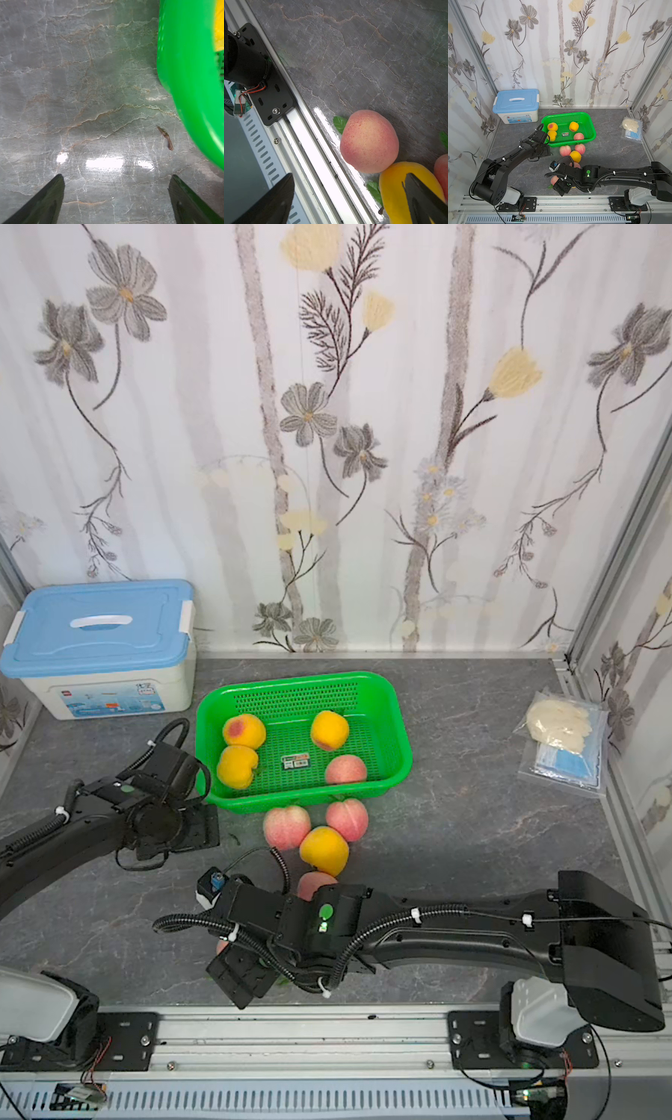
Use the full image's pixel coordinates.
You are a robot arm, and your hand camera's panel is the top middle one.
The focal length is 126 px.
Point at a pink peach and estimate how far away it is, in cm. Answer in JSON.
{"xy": [369, 141], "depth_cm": 13.5}
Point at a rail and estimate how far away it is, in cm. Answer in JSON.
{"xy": [310, 155], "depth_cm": 22.1}
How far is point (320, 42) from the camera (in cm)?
24.3
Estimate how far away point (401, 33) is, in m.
0.22
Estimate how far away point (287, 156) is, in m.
0.23
